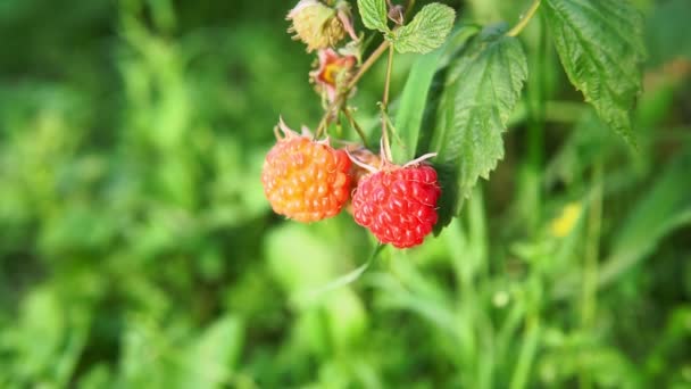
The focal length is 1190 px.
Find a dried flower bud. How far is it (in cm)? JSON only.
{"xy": [332, 73], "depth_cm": 24.3}
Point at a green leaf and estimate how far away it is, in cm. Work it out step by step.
Pixel: (476, 115)
Edges: (440, 229), (501, 31)
Apparent size = √((501 − 440)² + (229 − 31)²) = 207 px
True size ≈ 4.1 cm
Depth = focal length × true size / apparent size = 1190 × 4.1 / 207 = 23.6 cm
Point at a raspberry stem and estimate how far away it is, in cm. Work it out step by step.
Pixel: (386, 106)
Edges: (386, 158), (389, 48)
Apparent size = √((389 − 386)² + (158 − 48)²) = 110 px
True size ≈ 2.2 cm
Depth = focal length × true size / apparent size = 1190 × 2.2 / 110 = 23.8 cm
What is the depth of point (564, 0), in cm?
23.7
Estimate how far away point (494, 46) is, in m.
0.24
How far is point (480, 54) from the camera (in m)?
0.24
